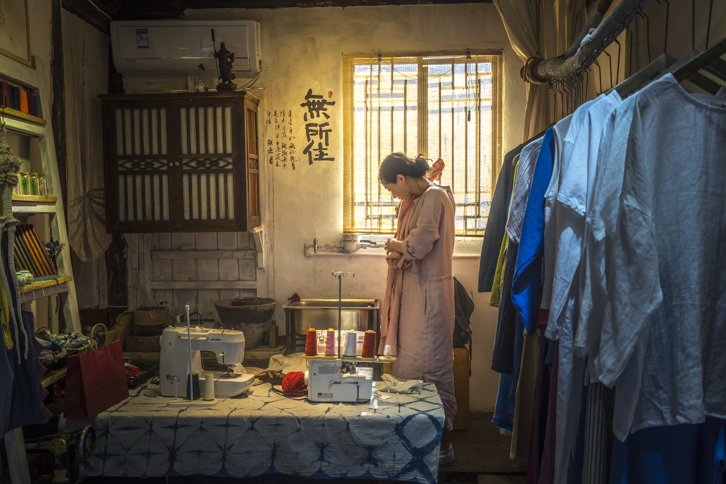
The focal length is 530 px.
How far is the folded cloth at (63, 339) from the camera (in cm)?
266.0
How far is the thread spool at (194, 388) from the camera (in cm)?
254.9
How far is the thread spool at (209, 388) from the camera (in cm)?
252.3
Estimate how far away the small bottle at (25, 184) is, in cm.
252.1
